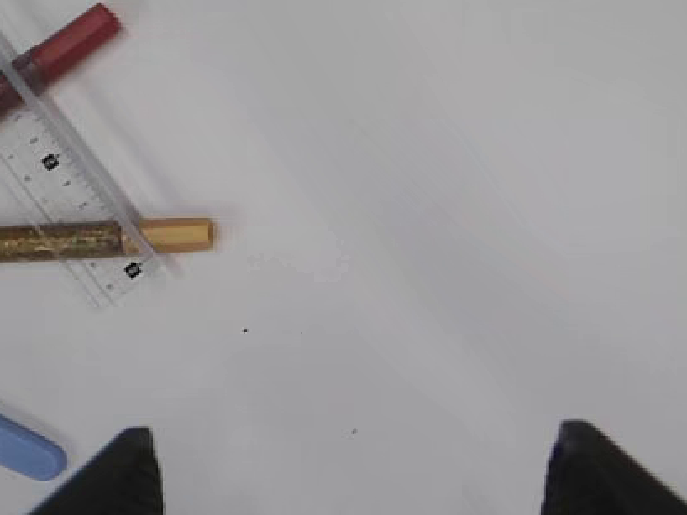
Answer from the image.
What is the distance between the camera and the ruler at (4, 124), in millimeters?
318 millimeters.
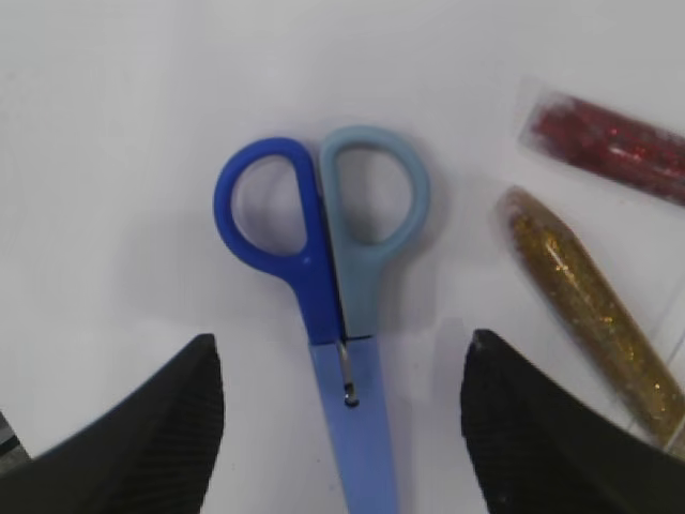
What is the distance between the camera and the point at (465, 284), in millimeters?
141 millimeters.
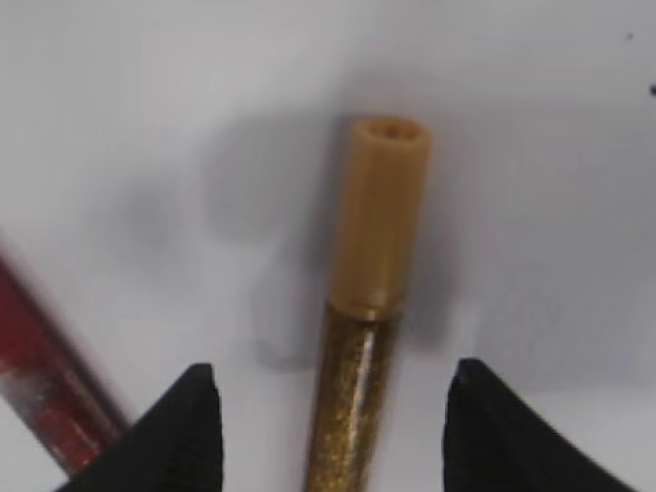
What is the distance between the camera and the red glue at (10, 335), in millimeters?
133 millimeters.
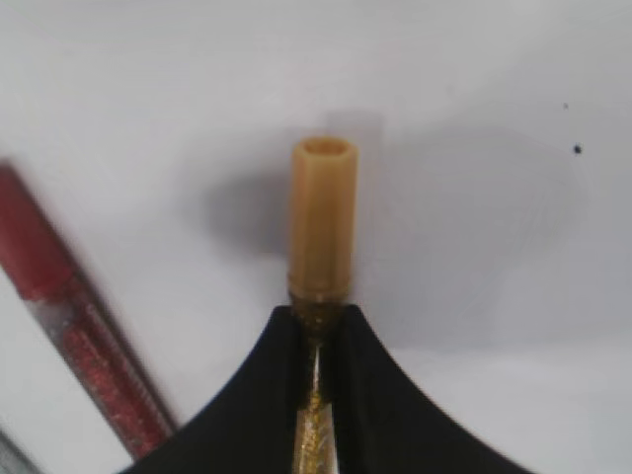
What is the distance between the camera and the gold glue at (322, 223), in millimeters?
94 millimeters.
